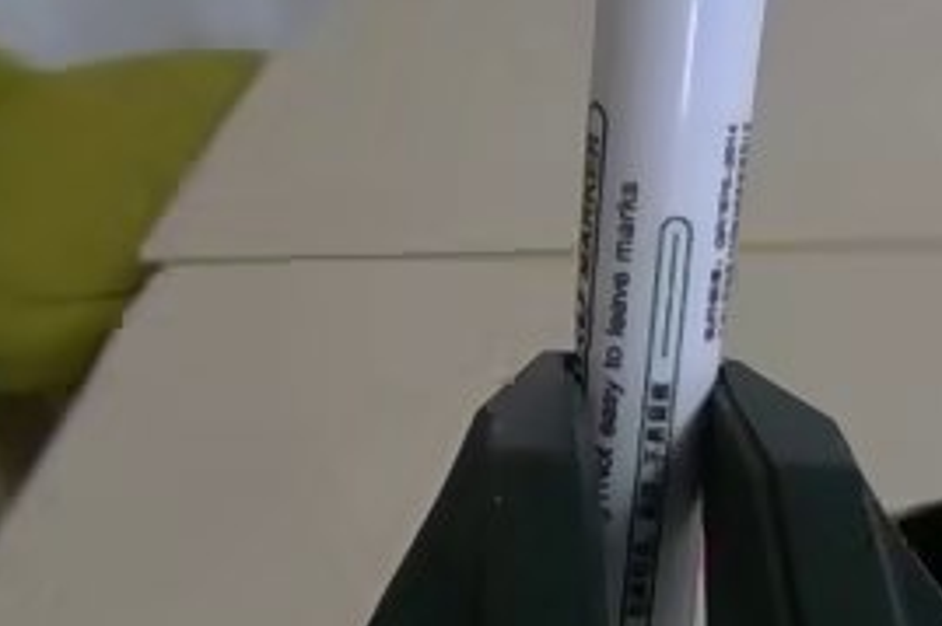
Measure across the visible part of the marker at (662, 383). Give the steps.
Actual size ≈ 1.2 cm
Edge pixels: (578, 375), (710, 389)
Size in the image = √((710 - 578)² + (389 - 375)²) = 133 px
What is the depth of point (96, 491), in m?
0.478
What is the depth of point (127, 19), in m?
1.095
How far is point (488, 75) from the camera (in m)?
0.665
